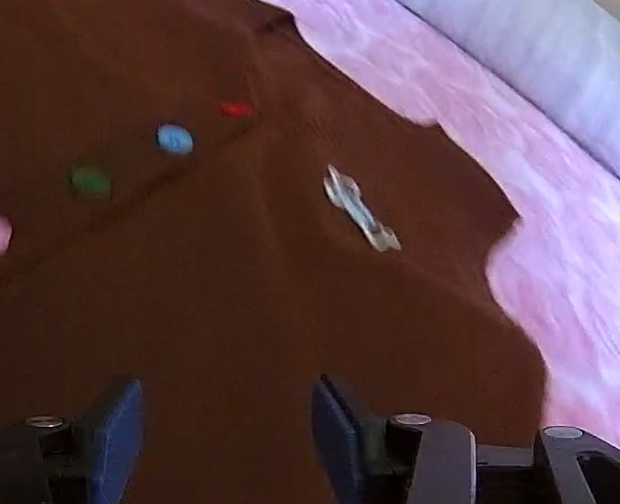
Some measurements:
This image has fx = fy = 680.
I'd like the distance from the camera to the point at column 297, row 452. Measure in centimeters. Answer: It's roughly 25.0 centimeters from the lens.
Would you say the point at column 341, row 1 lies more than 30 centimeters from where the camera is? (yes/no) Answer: Yes.
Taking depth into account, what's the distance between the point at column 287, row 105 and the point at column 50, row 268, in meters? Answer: About 0.248 meters apart.
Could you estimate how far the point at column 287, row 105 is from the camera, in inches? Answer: Roughly 18.0 inches.
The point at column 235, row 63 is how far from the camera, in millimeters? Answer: Close to 459 millimeters.
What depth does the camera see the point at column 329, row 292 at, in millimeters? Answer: About 329 millimeters from the camera.
